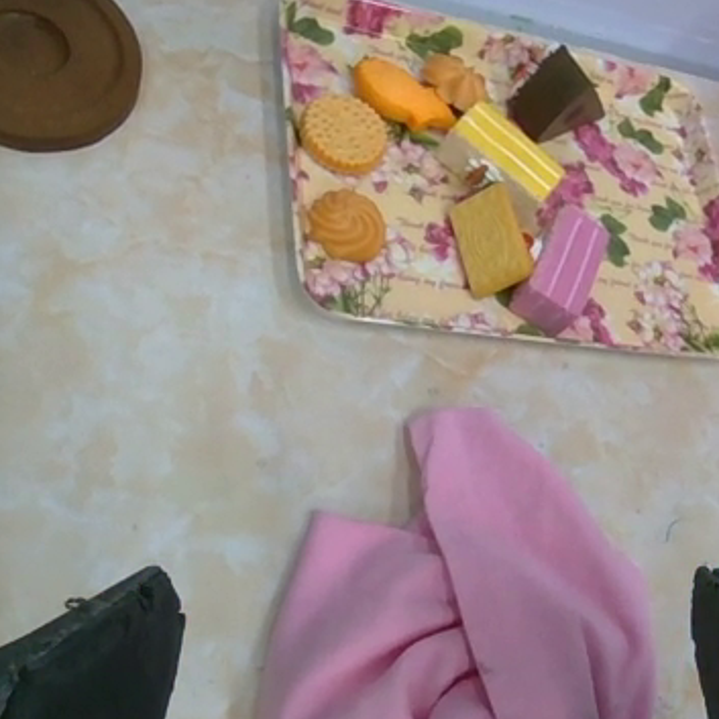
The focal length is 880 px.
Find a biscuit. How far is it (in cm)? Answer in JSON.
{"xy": [345, 135], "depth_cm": 46.8}
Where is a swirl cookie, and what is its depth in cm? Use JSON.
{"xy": [345, 220], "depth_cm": 45.0}
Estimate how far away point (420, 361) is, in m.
0.46
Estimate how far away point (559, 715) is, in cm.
37.5
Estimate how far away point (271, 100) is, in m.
0.48
